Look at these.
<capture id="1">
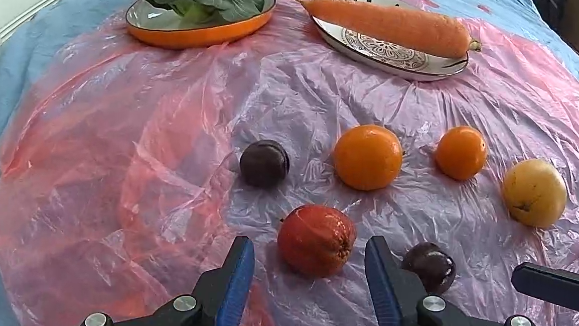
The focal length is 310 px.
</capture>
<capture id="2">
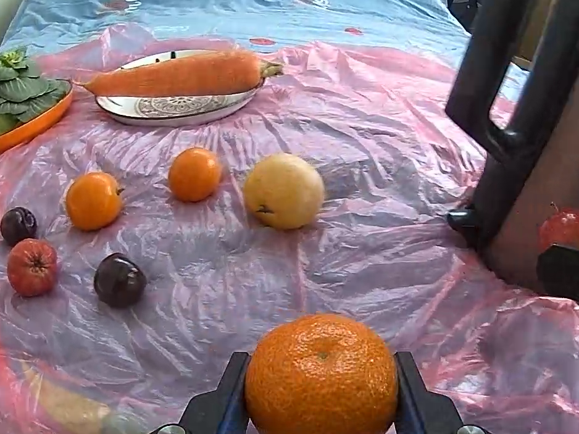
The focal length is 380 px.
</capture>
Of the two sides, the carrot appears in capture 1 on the right.
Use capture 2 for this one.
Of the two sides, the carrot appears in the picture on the left.
